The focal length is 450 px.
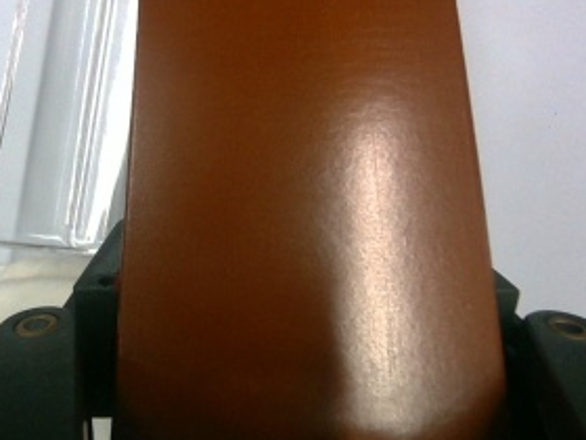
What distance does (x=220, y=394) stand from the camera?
0.067 m

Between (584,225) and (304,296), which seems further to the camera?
(584,225)

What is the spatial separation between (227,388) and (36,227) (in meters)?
0.221

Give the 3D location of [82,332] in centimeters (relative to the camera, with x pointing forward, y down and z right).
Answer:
(7.3, 1.9, -3.6)

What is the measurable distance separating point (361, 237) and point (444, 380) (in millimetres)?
25

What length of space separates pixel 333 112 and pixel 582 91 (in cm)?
23.6

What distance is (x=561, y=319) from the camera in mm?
79

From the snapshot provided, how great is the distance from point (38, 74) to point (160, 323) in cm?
24.8

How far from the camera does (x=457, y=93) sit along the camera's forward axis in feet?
0.260

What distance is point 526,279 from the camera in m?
0.246

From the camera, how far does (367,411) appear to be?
69 mm

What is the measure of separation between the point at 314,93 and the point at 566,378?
5.5cm

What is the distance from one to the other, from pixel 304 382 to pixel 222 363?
0.013 m

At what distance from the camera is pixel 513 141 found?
0.833ft

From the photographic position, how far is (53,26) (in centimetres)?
25.7

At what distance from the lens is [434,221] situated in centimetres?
7.5

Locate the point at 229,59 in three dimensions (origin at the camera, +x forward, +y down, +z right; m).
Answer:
(0.076, -0.027, -0.011)

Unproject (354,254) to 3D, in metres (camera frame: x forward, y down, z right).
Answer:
(0.073, 0.005, 0.009)

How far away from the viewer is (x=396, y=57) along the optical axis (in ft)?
0.260

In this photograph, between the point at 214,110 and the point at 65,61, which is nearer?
the point at 214,110

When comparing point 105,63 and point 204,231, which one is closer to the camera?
point 204,231
